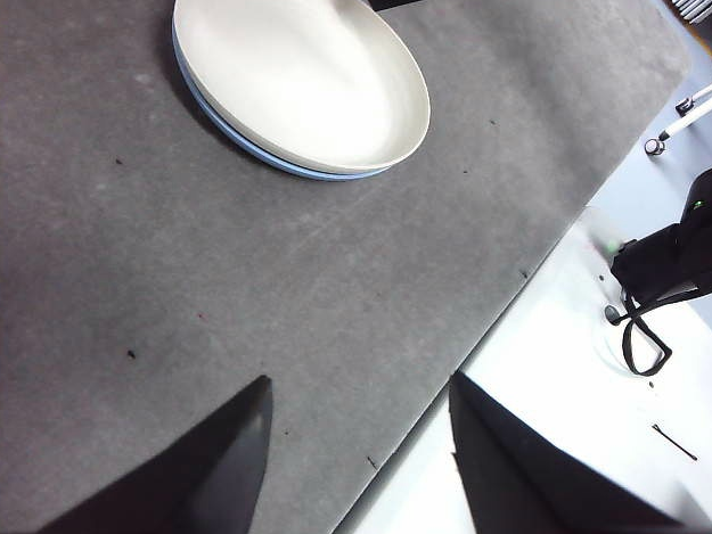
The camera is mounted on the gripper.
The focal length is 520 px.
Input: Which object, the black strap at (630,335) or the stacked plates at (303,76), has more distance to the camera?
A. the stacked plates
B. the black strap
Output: B.
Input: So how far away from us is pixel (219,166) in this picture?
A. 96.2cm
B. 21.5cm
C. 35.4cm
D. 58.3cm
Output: C.
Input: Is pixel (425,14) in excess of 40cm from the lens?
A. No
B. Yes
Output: B.
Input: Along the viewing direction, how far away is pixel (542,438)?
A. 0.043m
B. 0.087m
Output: B.
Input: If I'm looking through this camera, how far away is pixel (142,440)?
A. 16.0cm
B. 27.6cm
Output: B.
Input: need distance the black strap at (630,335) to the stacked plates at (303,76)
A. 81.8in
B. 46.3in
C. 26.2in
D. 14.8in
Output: D.
